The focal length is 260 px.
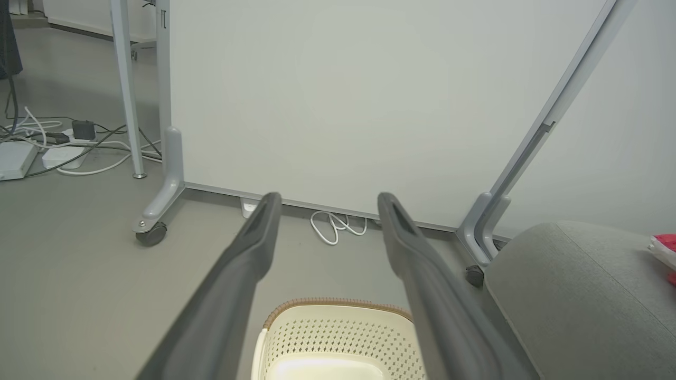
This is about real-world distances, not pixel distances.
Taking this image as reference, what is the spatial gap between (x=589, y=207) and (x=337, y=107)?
953mm

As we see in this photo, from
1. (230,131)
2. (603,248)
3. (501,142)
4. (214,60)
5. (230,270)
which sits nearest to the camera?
(230,270)

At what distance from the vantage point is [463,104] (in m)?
0.664

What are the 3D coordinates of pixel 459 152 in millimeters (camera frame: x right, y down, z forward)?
(350, -85, 739)

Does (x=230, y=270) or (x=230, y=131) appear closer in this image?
(x=230, y=270)

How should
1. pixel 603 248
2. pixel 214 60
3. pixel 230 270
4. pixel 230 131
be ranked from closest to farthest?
1. pixel 230 270
2. pixel 603 248
3. pixel 214 60
4. pixel 230 131

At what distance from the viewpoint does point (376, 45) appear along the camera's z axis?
1.907ft

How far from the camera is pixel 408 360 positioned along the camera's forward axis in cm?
45.8

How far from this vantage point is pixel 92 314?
459mm

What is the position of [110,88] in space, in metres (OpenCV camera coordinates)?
(-1.282, -0.529, 1.395)

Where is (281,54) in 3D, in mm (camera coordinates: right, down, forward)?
(-128, -291, 579)

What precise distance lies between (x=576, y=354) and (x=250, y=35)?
2.822 feet

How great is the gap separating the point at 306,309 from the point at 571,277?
48.1cm

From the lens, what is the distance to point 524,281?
533 mm

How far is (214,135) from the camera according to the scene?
668 millimetres

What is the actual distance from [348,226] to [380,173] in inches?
8.66

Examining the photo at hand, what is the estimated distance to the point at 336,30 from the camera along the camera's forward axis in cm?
56.1

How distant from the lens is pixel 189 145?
2.231ft

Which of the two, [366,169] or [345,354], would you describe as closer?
[345,354]

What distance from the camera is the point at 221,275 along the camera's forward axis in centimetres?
7.1

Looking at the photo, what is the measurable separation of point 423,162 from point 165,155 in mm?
711

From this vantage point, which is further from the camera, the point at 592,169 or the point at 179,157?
the point at 592,169

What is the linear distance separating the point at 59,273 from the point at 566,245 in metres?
1.031
